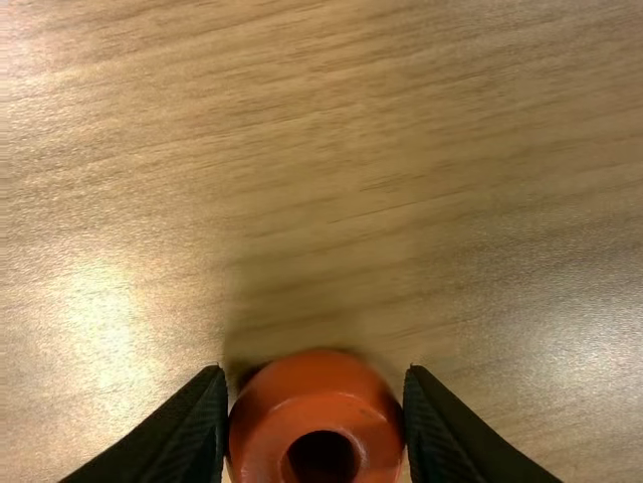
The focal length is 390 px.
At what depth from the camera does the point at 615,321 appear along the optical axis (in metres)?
0.112

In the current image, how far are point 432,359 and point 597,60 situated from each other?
3.45 inches

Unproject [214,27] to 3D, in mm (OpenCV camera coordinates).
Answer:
(-22, -48, 86)

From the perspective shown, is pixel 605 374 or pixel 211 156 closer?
pixel 211 156

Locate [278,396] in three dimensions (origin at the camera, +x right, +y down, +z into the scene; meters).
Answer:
(-0.008, 0.032, 0.082)

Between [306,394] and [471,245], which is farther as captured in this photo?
[471,245]

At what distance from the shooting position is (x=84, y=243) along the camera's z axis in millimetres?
91

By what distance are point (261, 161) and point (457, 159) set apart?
1.92 inches

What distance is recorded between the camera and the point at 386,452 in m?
0.086

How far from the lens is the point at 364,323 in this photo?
103 millimetres

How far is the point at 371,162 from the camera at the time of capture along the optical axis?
0.313 feet

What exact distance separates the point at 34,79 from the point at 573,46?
0.126 meters

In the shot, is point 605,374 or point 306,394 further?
point 605,374

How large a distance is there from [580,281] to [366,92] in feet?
0.261

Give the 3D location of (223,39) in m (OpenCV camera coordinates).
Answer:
(-0.020, -0.045, 0.086)

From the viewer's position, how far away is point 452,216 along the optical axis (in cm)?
10.0

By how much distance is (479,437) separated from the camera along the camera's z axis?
0.059m

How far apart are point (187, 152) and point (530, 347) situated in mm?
107

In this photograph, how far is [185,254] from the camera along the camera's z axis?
0.310 feet

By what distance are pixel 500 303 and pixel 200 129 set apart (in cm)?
9.0

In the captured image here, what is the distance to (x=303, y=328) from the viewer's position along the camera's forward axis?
3.99 inches
